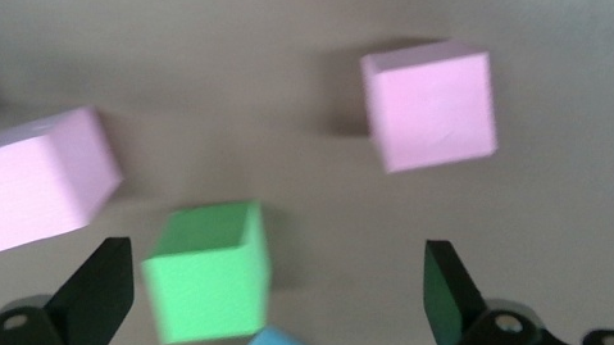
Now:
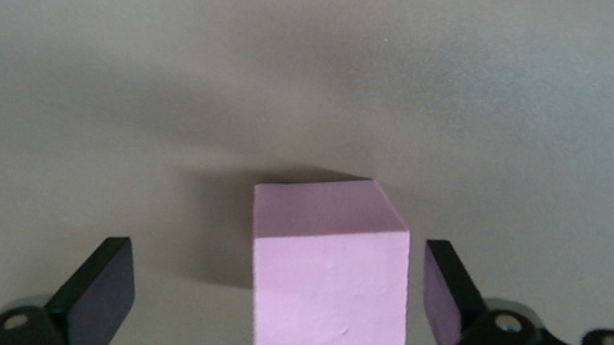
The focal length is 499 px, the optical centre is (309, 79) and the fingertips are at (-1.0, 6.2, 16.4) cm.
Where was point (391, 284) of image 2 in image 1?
[477, 95]
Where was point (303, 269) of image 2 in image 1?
[415, 90]
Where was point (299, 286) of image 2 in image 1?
[414, 103]
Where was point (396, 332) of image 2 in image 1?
[487, 130]
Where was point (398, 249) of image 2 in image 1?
[480, 68]
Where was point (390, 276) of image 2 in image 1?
[476, 89]
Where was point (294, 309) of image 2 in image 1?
[412, 120]
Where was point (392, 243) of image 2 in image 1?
[476, 64]
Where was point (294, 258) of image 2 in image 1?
[407, 83]
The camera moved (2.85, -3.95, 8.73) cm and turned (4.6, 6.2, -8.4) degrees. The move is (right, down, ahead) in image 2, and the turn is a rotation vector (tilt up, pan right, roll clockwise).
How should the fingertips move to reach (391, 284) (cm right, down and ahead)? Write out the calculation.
Same point in image 1: (477, 95)
Lens distortion: small
Without the rotation = (477, 95) rotated by (-4.6, -6.2, 8.4) degrees = (413, 154)
Parallax in y = 154 - 284 = -130 px
Pixels from centre = 154 - 79 = 75 px
Depth = (focal length * move down - pixels from centre * move ahead) / parallax = (499 * (-3.95) - 75 * 8.73) / (-130) = (-1971.05 - 654.75) / (-130) = -2625.8 / (-130) = 20.2 cm
Right of the camera = (x - centre x) * depth / focal length = (391 - 309) * 20.2 / 499 = 3.3 cm
Down from the camera = (y - centre y) * depth / focal length = (284 - 79) * 20.2 / 499 = 8.3 cm
Offset = (right, down, depth) - fingertips = (3.3, 8.3, 20.2) - (-1.0, 6.2, 16.4) = (4.3, 2.1, 3.8) cm
Would the fingertips close on that exact spot? no
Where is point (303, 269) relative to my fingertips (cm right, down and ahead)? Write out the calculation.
Same point in image 1: (415, 90)
Lens distortion: small
Without the rotation = (415, 90) rotated by (-4.6, -6.2, 8.4) degrees = (355, 141)
Parallax in y = 141 - 269 = -128 px
Pixels from centre = 141 - 79 = 62 px
Depth = (focal length * move down - pixels from centre * move ahead) / parallax = (499 * (-3.95) - 62 * 8.73) / (-128) = (-1971.05 - 541.26) / (-128) = -2512.31 / (-128) = 19.6 cm
Right of the camera = (x - centre x) * depth / focal length = (303 - 309) * 19.6 / 499 = -0.2 cm
Down from the camera = (y - centre y) * depth / focal length = (269 - 79) * 19.6 / 499 = 7.5 cm
Offset = (right, down, depth) - fingertips = (-0.2, 7.5, 19.6) - (-1.0, 6.2, 16.4) = (0.8, 1.3, 3.2) cm
Would the fingertips close on that exact spot? no
